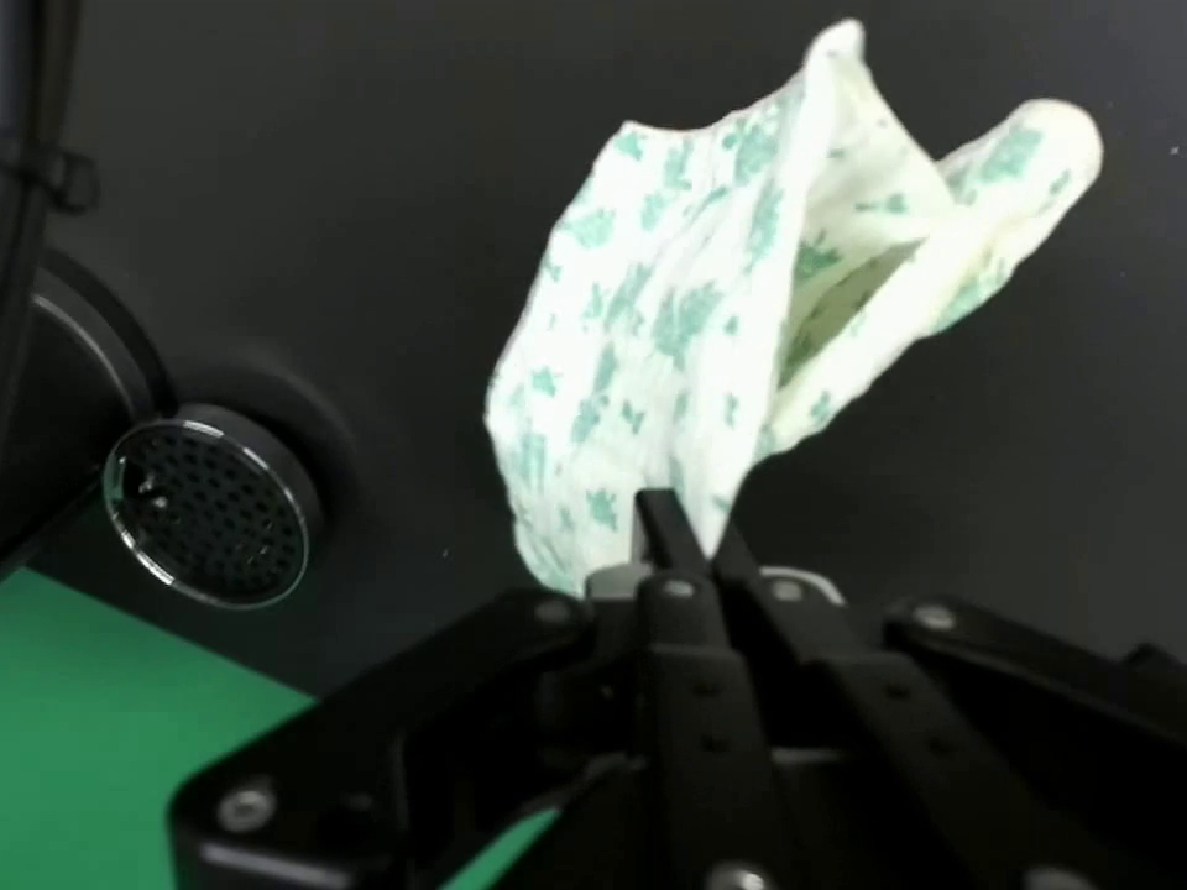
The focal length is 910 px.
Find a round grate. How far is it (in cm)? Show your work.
Position in the image: (209, 496)
Edge pixels: (137, 429), (294, 586)
Size in pixels = sqrt((294 - 137)**2 + (586 - 429)**2) = 222 px
Physical size ~ 8.7 cm
Distance = focal length * physical size / size in pixels = 910 * 8.7 / 222 = 35.7 cm
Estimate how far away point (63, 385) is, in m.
0.36
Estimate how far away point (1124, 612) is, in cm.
31.6
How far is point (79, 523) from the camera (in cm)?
43.3
